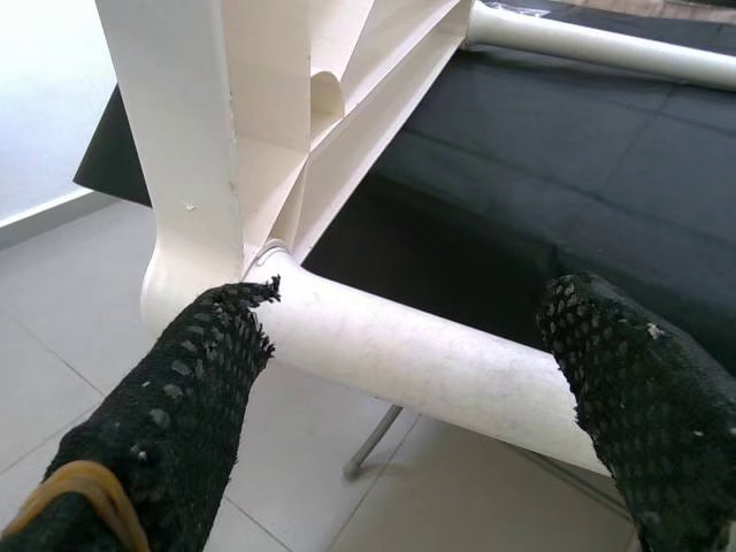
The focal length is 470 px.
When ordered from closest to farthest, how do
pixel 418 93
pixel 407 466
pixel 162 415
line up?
pixel 162 415, pixel 418 93, pixel 407 466

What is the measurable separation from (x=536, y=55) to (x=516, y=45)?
28mm

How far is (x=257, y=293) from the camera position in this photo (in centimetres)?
9.6

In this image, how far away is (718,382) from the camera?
0.06m

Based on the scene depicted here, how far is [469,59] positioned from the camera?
0.53m

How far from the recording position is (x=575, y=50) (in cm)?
51.7

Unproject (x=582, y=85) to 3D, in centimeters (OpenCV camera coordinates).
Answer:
(22.1, -19.2, 48.3)

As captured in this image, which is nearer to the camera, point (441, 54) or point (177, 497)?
point (177, 497)

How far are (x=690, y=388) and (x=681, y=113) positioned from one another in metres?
0.48

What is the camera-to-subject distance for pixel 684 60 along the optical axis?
0.49 m

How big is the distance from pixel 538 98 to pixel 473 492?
2.197 ft

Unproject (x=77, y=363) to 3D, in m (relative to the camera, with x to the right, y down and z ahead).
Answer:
(-0.611, 0.194, 0.977)

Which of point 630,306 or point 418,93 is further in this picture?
point 418,93

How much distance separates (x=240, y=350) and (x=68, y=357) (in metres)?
1.11

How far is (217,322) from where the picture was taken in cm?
7.9

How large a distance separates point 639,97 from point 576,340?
0.48m

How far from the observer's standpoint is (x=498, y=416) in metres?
0.17

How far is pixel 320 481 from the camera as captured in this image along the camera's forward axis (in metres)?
0.83

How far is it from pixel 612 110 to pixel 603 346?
44.0 centimetres

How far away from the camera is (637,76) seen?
0.51 metres

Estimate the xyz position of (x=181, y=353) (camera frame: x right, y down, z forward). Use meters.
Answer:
(-0.028, 0.012, 0.069)

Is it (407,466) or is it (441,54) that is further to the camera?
(407,466)

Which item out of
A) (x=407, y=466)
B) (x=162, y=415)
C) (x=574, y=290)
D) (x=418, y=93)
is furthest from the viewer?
(x=407, y=466)
